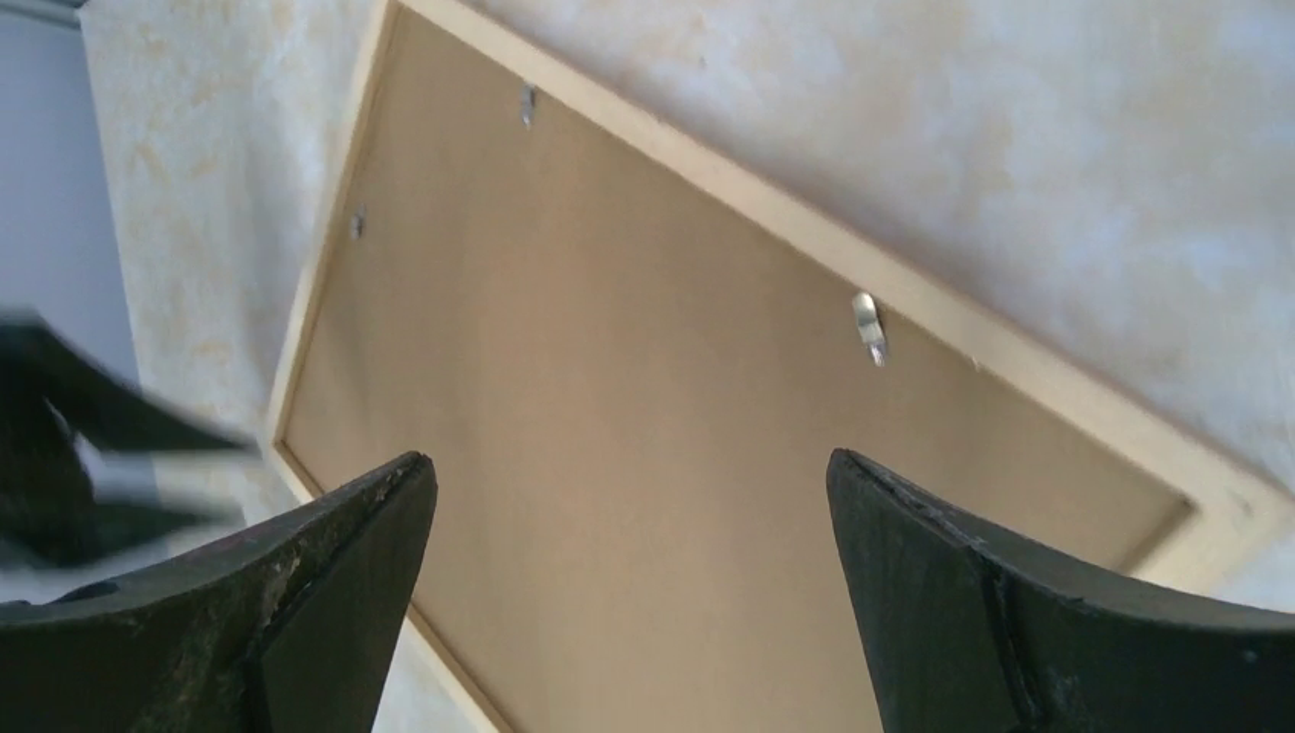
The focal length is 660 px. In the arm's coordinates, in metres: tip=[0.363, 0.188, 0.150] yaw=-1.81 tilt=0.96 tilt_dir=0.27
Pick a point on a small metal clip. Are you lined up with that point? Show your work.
Small metal clip: at (865, 306)
Going straight down, the gripper lands at: (828, 403)
Gap right in the image ≈ 0.014 m
Gap up in the image ≈ 0.037 m
Image right, in the arm's axes = (cos(yaw), sin(yaw)) = (cos(-1.81), sin(-1.81)) = (-0.237, -0.972)
Image up, in the arm's axes = (-sin(yaw), cos(yaw)) = (0.972, -0.237)
Move = gap right × image right + gap up × image up = 0.014 × (-0.237, -0.972) + 0.037 × (0.972, -0.237) = (0.033, -0.022) m
Goal = tip + move = (0.363, 0.188) + (0.033, -0.022) = (0.396, 0.166) m
Length of the move = √(0.033² + (-0.022)²) = 0.040 m
Lined up (within 0.02 m)? 0.040 ≥ 0.02, so no
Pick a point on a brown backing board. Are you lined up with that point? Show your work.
Brown backing board: at (578, 335)
Going straight down, the gripper lands at: (828, 403)
Gap right in the image ≈ -0.124 m
Gap up in the image ≈ 0.024 m
Image right, in the arm's axes = (cos(yaw), sin(yaw)) = (cos(-1.81), sin(-1.81)) = (-0.237, -0.972)
Image up, in the arm's axes = (-sin(yaw), cos(yaw)) = (0.972, -0.237)
Move = gap right × image right + gap up × image up = -0.124 × (-0.237, -0.972) + 0.024 × (0.972, -0.237) = (0.053, 0.115) m
Goal = tip + move = (0.363, 0.188) + (0.053, 0.115) = (0.416, 0.303) m
Length of the move = √(0.053² + 0.115²) = 0.127 m
Lined up (within 0.02 m)? 0.127 ≥ 0.02, so no
